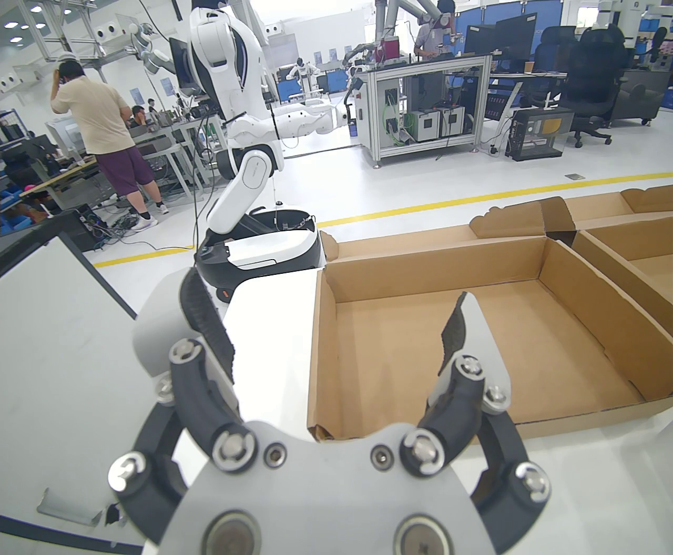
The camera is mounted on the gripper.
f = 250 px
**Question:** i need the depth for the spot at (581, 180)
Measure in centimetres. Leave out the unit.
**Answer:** 197.8

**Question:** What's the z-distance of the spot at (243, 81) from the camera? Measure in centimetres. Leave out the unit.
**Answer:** 92.8

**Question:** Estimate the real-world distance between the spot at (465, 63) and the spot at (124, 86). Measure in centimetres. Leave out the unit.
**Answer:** 509.6

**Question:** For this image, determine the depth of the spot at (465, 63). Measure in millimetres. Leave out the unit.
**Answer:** 2336

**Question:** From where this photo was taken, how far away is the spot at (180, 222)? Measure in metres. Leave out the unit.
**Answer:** 2.622

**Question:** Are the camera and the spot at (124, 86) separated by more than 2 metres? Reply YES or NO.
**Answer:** YES

